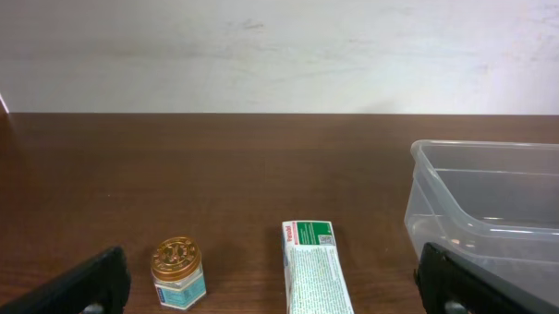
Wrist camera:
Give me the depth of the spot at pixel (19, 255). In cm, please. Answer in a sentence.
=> Seen from the camera, the spot at pixel (19, 255) lies at a depth of 30.6 cm.
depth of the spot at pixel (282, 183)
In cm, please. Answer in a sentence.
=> Measured from the camera, the spot at pixel (282, 183) is 41.9 cm away.
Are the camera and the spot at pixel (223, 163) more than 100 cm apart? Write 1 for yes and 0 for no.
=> 0
